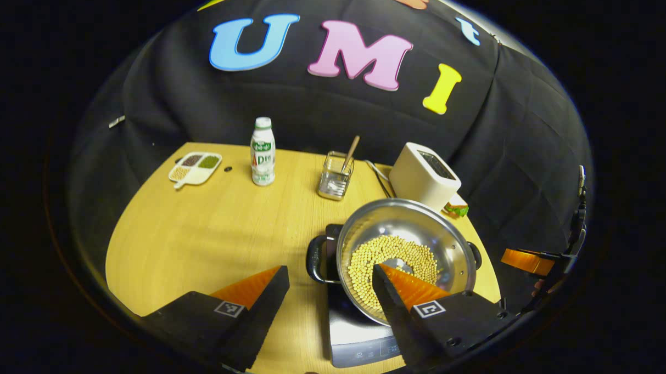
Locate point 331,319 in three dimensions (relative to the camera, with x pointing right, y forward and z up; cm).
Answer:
(-0.2, 18.7, -21.9)

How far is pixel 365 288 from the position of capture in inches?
9.36

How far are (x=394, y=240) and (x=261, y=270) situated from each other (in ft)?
0.89

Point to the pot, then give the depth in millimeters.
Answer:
(402, 251), 313 millimeters

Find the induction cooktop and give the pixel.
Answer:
(358, 333)

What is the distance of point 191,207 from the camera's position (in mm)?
341

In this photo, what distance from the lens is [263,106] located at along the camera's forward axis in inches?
21.79

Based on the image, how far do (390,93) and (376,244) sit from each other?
2.115ft

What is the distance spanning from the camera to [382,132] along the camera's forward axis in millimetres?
721

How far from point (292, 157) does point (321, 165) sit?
113mm

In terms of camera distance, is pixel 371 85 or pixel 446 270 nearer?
pixel 446 270

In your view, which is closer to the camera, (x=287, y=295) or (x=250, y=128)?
(x=287, y=295)

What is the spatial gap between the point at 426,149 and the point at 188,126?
35.78 inches

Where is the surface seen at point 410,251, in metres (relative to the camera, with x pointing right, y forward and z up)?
(0.159, 0.314, -0.150)

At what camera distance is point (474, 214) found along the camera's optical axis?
78.8 centimetres

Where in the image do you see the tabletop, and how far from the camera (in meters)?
(199, 234), 0.294 meters

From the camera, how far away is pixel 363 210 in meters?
0.30

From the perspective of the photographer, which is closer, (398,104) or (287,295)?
(287,295)

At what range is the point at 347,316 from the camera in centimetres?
19.5

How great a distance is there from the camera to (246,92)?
1.630 feet
